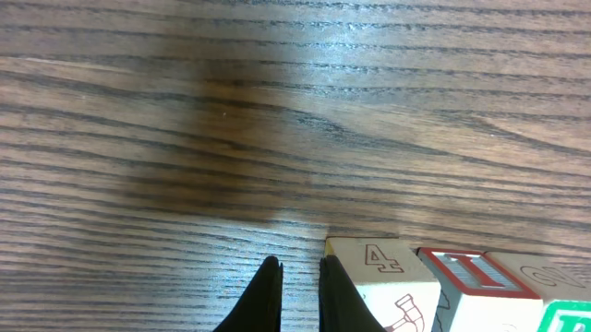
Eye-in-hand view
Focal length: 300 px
<question>Tell me the distance between the camera and the point at <474, 209>. Use centimeters. Digits only.</question>
<answer>12.1</answer>
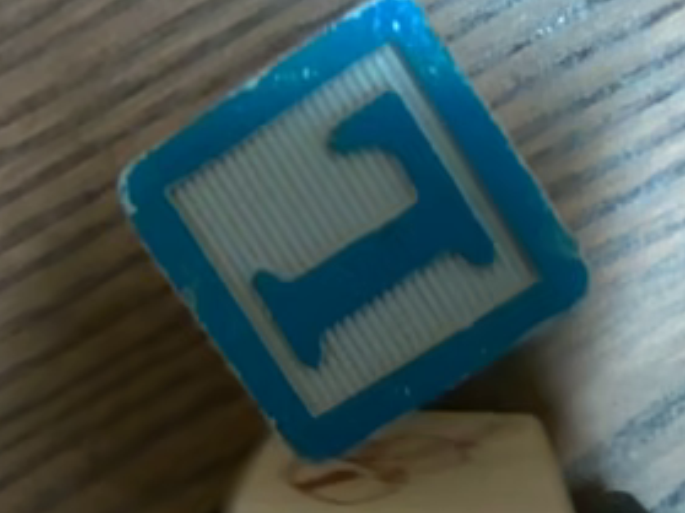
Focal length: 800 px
<question>Tell me the distance between the camera and the point at <298, 261>. Use centimeters. Digits only.</question>
<answer>6.5</answer>
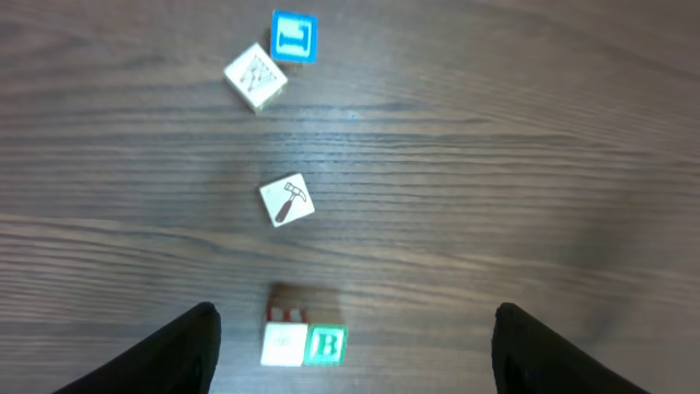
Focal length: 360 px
<question>Tell me the distance between the camera and the point at <51, 93>. Use centimeters. Digits only.</question>
<answer>22.9</answer>
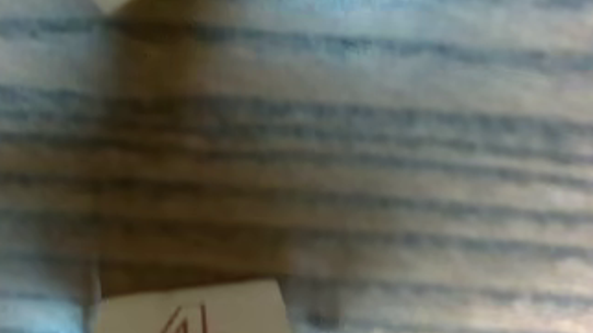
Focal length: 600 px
<question>Tell me the distance between the camera and the point at <348, 298>. Use centimeters. Digits only.</question>
<answer>10.7</answer>
